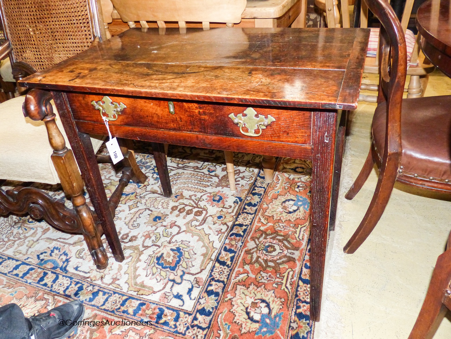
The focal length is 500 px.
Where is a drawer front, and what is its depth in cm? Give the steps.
Location: (197, 117)
Edges: (71, 106), (311, 128)
Size in pixels = √((311 − 71)² + (128 − 106)²) = 241 px
Real size ≈ 58.8 cm
Distance from the camera = focal length × real size / size in pixels = 500 × 58.8 / 241 = 122.0 cm
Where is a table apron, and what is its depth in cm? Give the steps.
Location: (201, 140)
Edges: (76, 125), (311, 153)
Size in pixels = √((311 − 76)² + (153 − 125)²) = 237 px
Real size ≈ 59.4 cm
Distance from the camera = focal length × real size / size in pixels = 500 × 59.4 / 237 = 125.3 cm
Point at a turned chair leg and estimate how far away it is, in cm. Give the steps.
Location: (67, 172)
Edges: (34, 89), (104, 267)
Size in pixels = √((104 − 34)² + (267 − 89)²) = 191 px
Real size ≈ 55.4 cm
Distance from the camera = focal length × real size / size in pixels = 500 × 55.4 / 191 = 145.0 cm
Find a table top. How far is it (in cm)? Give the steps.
Location: (219, 65)
Edges: (19, 81), (363, 65)
Size in pixels = √((363 − 19)² + (81 − 65)²) = 344 px
Real size ≈ 89.4 cm
Distance from the camera = focal length × real size / size in pixels = 500 × 89.4 / 344 = 129.9 cm
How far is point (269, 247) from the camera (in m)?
1.712
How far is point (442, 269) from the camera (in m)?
1.094
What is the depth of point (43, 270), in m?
1.709
